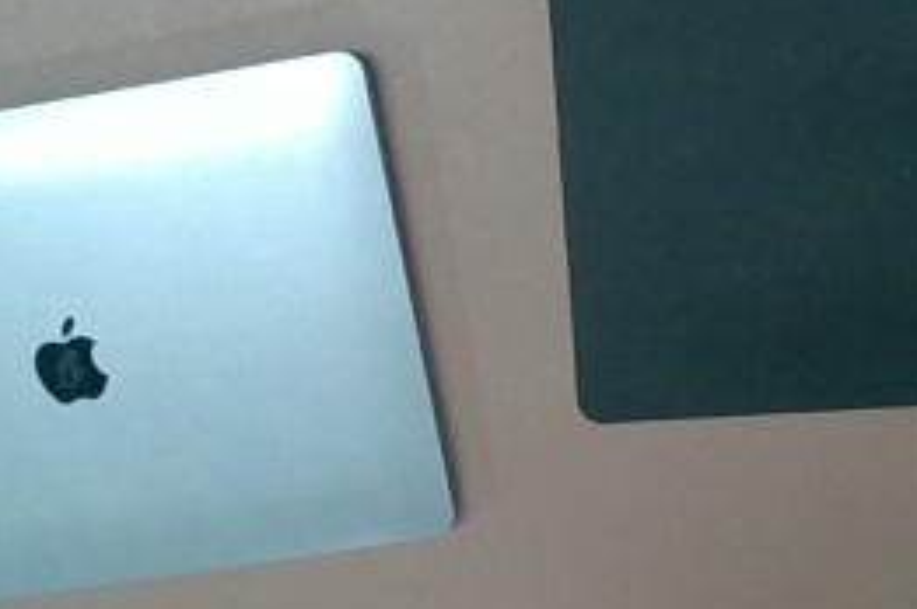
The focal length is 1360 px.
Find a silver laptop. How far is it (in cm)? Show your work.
Position in the image: (61, 344)
Edge pixels: (17, 111), (100, 583)
Size in pixels = √((100 − 17)² + (583 − 111)²) = 479 px
Actual size ≈ 21.1 cm
Distance from the camera = focal length × actual size ÷ size in pixels = 1360 × 21.1 ÷ 479 = 59.9 cm
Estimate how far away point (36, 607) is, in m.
0.617
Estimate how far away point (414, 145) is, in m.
0.568
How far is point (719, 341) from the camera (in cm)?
58.4
